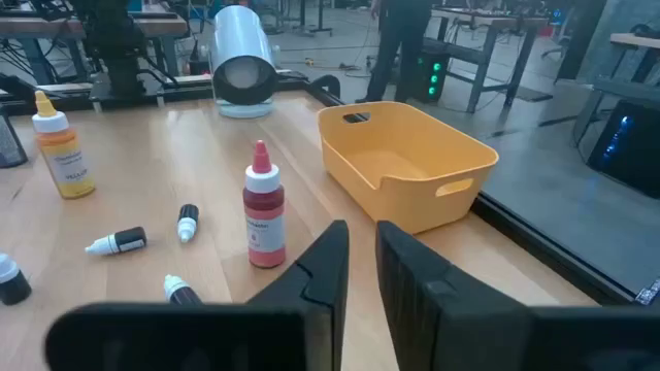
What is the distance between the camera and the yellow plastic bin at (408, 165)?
Roughly 48.0 centimetres
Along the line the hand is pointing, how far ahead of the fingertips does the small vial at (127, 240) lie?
Roughly 17.7 centimetres
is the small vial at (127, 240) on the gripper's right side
No
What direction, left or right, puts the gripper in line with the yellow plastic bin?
Right
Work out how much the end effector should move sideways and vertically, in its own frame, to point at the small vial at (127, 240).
Left 20.0 centimetres, down 10.2 centimetres
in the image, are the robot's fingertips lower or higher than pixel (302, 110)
Lower
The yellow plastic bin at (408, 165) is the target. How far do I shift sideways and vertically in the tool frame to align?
Right 10.1 centimetres, down 8.7 centimetres
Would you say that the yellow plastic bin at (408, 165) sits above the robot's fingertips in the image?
Yes
